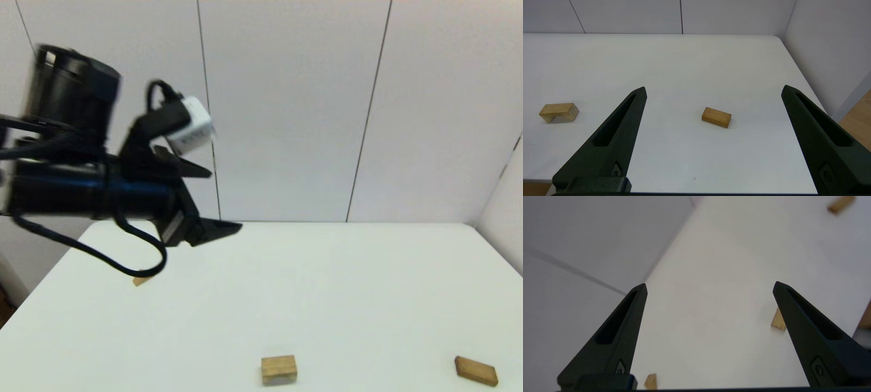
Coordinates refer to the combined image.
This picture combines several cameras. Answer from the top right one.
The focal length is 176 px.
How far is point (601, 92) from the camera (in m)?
0.447
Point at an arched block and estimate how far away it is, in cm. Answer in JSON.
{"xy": [558, 111], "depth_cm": 36.7}
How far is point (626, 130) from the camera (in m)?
0.089
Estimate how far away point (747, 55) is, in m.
0.569
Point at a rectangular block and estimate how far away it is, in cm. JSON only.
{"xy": [716, 117], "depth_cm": 35.5}
